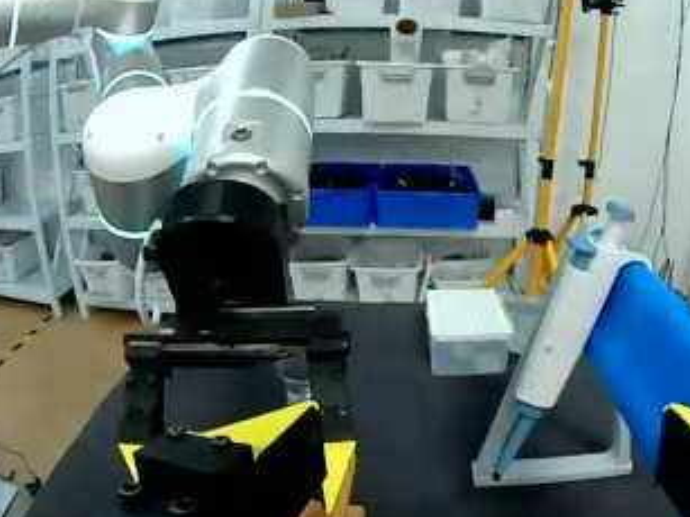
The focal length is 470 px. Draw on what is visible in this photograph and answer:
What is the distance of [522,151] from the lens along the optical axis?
2.17 m

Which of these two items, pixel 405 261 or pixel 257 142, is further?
pixel 405 261

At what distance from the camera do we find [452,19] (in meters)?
1.63

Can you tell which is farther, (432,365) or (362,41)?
(362,41)

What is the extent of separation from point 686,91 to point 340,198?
1943 mm

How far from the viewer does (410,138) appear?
2.32 meters

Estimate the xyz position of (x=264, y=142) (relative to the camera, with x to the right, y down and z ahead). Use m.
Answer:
(-0.057, -0.076, 0.312)

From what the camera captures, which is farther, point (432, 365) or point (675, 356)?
point (432, 365)

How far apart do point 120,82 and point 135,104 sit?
212 mm

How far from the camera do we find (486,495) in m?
0.40

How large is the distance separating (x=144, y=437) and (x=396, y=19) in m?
1.75

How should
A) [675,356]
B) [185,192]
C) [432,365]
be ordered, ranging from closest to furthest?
[675,356] → [185,192] → [432,365]

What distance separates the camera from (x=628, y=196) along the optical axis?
2.21 meters

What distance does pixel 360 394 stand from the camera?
1.890 feet

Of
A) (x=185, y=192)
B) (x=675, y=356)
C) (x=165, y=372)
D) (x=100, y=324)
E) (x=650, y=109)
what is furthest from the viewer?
(x=100, y=324)

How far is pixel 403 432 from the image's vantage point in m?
0.50

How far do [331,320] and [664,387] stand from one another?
0.17 m

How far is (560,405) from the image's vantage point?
0.51 m

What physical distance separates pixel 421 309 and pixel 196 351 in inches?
21.87

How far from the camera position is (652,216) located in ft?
7.28

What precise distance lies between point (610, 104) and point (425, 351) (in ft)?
6.81

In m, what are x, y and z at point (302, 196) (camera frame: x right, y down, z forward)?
(-0.031, -0.042, 0.329)

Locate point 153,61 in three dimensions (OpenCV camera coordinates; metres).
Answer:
(-0.279, -0.254, 0.575)
